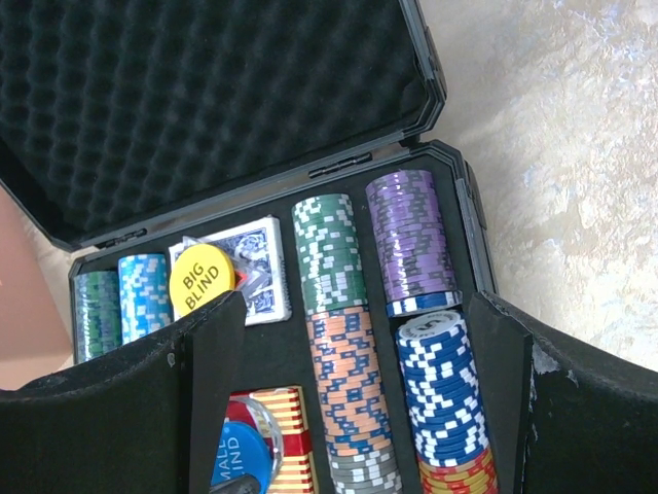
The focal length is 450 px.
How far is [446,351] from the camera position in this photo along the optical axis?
22.1cm

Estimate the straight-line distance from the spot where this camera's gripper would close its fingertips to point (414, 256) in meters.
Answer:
0.090

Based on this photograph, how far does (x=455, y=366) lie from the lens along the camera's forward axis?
0.220 metres

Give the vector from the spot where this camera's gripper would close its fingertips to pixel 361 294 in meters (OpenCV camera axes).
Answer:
(0.009, 0.010, 0.104)

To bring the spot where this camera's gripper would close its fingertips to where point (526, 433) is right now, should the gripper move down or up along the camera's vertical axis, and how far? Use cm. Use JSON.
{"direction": "down", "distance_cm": 2.5}

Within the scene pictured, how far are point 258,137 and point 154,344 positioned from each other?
219 millimetres

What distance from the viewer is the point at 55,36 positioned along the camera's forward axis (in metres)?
0.302

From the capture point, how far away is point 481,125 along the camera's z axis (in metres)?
0.288

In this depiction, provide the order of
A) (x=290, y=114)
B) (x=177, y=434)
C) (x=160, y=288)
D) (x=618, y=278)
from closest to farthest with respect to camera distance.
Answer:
(x=177, y=434)
(x=618, y=278)
(x=290, y=114)
(x=160, y=288)

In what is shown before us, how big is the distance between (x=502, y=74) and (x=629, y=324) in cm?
17.3

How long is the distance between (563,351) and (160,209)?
0.314 m

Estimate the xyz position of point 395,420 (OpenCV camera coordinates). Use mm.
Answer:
(37, 95, 242)

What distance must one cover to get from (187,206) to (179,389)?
244 mm

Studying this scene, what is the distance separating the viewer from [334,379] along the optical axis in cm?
24.3

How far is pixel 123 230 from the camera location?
352mm

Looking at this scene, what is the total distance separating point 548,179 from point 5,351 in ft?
1.504

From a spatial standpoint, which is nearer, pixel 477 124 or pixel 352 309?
pixel 352 309

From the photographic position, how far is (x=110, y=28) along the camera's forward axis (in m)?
0.289

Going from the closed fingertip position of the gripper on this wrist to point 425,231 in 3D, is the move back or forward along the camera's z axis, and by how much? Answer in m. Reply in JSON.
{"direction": "forward", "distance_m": 0.085}

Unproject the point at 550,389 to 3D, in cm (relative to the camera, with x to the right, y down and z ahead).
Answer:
(4.4, 2.8, 8.5)

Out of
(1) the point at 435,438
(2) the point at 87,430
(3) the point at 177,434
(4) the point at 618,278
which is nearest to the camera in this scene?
(2) the point at 87,430

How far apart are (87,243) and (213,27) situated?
204mm

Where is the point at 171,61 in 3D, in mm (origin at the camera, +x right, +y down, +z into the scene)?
(-99, -117, 291)

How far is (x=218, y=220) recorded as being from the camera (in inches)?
12.45

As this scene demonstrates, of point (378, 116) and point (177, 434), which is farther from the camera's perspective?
point (378, 116)

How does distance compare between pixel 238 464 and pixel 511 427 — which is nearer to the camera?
pixel 511 427

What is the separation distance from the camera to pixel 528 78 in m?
0.277
